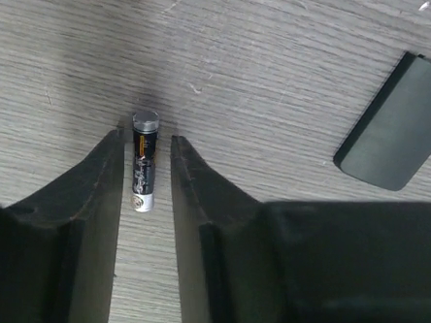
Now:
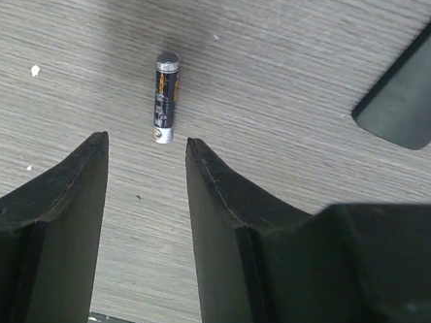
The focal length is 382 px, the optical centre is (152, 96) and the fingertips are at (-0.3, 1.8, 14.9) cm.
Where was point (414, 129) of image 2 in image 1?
[393, 170]
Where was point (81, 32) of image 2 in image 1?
[46, 94]
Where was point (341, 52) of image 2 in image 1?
[320, 99]
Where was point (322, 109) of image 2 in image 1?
[305, 157]
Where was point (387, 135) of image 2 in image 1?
[369, 178]
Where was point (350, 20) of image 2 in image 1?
[327, 67]
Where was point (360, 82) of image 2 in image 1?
[340, 128]
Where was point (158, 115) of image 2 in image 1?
[138, 180]
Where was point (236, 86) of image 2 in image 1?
[218, 141]
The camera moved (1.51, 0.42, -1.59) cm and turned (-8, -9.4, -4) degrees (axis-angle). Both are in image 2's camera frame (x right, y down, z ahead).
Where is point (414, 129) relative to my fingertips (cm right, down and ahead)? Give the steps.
In image 1: (393, 170)
Lens distortion: small
Corrected for the turn = (393, 170) rotated by (8, 9.4, 4) degrees = (480, 142)
Disparity in x = 480 - 414 = 66 px
Pixels from centre = 480 - 152 = 328 px
Depth = (focal length * move right - pixels from centre * move ahead) / disparity = (382 * 1.51 - 328 * (-1.59)) / 66 = (576.82 - (-521.52)) / 66 = 1098.34 / 66 = 16.6 cm
Right of the camera: about 11.5 cm
Down from the camera: about 1.5 cm
Offset = (right, down, depth) - fingertips = (11.5, 1.5, 16.6) - (-0.3, 1.8, 14.9) = (11.8, -0.3, 1.7) cm
Would the fingertips close on that exact spot? no
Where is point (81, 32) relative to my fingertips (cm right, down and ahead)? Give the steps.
In image 1: (46, 94)
Lens distortion: small
Corrected for the turn = (46, 94) rotated by (8, 9.4, 4) degrees = (113, 36)
Disparity in x = 113 - 81 = 32 px
Pixels from centre = 113 - 152 = -39 px
Depth = (focal length * move right - pixels from centre * move ahead) / disparity = (382 * 1.51 - (-39) * (-1.59)) / 32 = (576.82 - 62.01) / 32 = 514.81 / 32 = 16.1 cm
Right of the camera = (x - centre x) * depth / focal length = (81 - 152) * 16.1 / 382 = -3.0 cm
Down from the camera = (y - centre y) * depth / focal length = (32 - 96) * 16.1 / 382 = -2.7 cm
Offset = (right, down, depth) - fingertips = (-3.0, -2.7, 16.1) - (-0.3, 1.8, 14.9) = (-2.7, -4.5, 1.2) cm
Would the fingertips close on that exact spot? no
